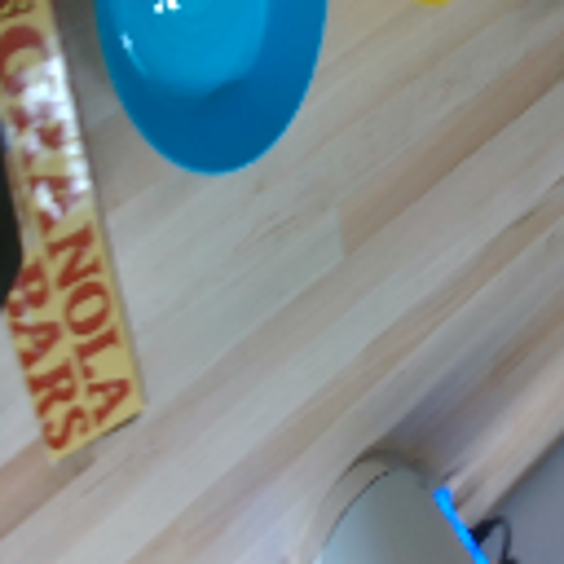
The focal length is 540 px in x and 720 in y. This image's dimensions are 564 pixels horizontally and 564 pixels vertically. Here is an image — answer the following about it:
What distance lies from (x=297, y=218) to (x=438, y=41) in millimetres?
139

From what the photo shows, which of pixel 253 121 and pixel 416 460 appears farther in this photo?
pixel 416 460

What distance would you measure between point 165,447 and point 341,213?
177 millimetres

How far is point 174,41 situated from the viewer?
0.296m

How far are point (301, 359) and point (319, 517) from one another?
0.135m

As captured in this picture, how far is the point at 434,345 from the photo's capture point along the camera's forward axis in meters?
0.506

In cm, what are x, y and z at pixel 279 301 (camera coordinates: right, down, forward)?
(-0.2, 1.2, 39.5)

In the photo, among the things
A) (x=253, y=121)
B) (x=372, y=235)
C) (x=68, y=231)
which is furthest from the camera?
(x=372, y=235)

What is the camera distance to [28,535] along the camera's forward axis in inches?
13.82

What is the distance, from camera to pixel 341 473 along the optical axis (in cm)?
49.8

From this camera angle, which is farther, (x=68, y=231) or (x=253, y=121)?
(x=253, y=121)

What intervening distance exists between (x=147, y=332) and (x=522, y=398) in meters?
0.455

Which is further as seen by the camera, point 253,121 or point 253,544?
point 253,544

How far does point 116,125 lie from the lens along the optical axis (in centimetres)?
29.6

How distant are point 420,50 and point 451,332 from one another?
212 millimetres

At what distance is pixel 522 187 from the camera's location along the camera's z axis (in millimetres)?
496

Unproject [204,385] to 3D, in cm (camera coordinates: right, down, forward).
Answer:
(-5.5, 5.6, 38.4)

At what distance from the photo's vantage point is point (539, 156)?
19.43 inches

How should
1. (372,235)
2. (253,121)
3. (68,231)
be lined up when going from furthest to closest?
(372,235) > (253,121) > (68,231)

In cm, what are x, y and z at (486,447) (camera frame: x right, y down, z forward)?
(22.9, 14.0, 61.5)

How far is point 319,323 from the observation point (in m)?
0.422

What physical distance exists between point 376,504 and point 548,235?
0.262 meters

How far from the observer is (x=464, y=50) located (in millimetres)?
407
